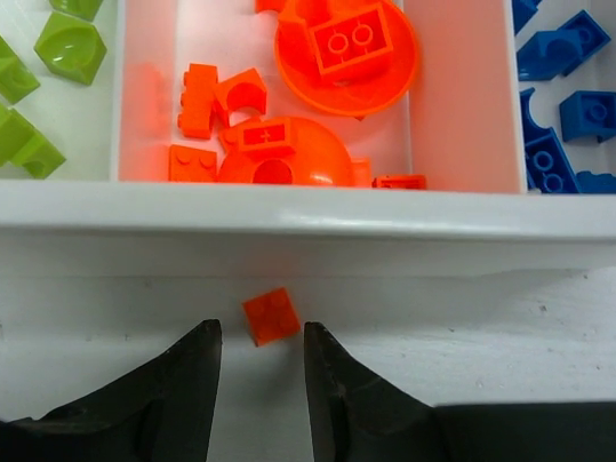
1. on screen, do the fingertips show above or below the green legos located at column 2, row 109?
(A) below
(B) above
(A) below
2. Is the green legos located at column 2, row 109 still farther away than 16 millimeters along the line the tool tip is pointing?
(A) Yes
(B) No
(A) Yes
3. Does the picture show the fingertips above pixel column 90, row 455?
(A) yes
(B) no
(A) yes
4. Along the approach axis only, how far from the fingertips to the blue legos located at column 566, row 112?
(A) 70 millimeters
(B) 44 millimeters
(A) 70 millimeters
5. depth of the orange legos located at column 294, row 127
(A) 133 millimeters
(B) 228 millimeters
(A) 133 millimeters
